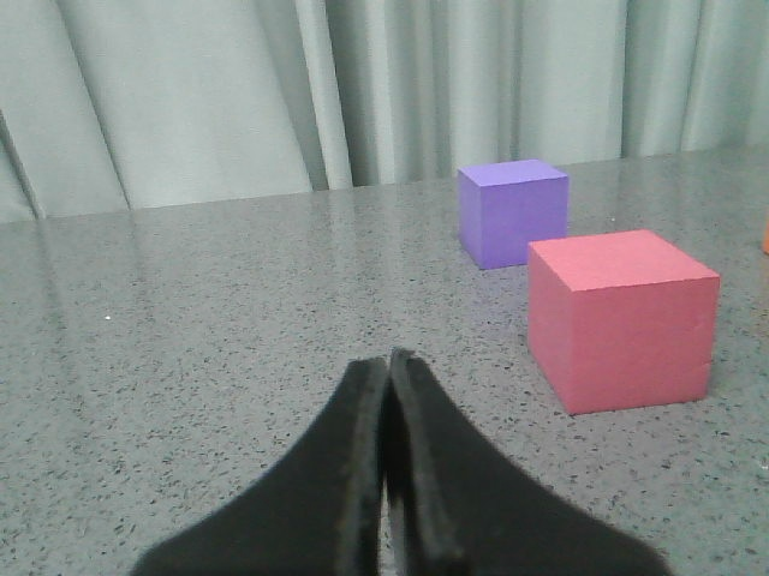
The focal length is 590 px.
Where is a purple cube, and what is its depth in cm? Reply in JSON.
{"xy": [513, 203], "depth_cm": 39.0}
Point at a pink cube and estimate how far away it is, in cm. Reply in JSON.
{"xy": [623, 305], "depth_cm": 23.4}
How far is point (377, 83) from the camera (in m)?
0.624
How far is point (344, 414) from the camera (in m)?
0.090
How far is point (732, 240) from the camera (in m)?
0.418
